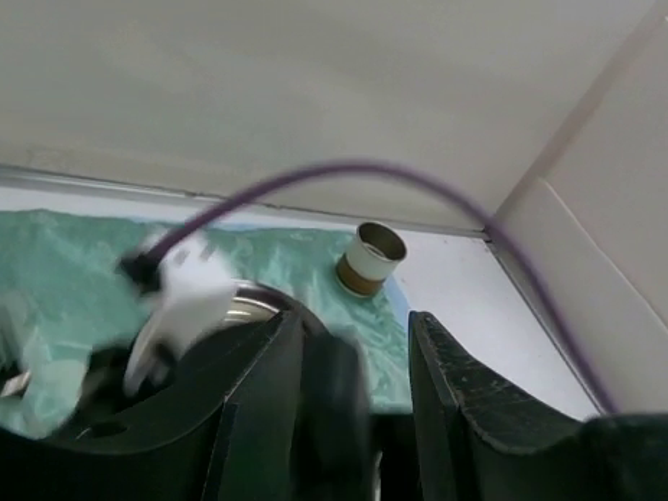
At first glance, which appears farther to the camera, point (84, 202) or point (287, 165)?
point (287, 165)

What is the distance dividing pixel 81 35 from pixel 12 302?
0.912 feet

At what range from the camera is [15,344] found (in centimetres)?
51.4

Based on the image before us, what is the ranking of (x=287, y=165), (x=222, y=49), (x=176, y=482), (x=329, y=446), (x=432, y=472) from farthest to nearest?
(x=287, y=165)
(x=222, y=49)
(x=329, y=446)
(x=432, y=472)
(x=176, y=482)

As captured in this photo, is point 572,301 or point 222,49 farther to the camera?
point 572,301

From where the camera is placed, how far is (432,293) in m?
0.871

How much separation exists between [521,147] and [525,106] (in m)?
0.095

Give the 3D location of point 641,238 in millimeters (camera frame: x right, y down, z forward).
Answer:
(494, -19, 873)

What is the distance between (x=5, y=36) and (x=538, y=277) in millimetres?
879

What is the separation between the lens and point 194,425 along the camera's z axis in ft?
0.248

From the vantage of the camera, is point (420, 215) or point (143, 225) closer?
point (143, 225)

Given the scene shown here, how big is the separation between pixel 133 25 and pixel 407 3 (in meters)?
0.324

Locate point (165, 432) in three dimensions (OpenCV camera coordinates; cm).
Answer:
(-2.1, 2.3, 7.2)

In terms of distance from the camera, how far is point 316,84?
0.743 m

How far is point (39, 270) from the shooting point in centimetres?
57.1

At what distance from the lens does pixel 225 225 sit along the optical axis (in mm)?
748

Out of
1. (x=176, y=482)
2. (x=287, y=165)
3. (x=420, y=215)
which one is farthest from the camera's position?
(x=420, y=215)

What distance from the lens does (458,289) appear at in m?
0.917

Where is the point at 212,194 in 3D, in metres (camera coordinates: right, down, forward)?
(-0.171, -0.080, 0.817)

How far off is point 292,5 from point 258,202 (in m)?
0.300

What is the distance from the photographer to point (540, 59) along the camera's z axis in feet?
2.782

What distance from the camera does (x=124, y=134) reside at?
701 mm

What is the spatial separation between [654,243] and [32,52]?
872mm
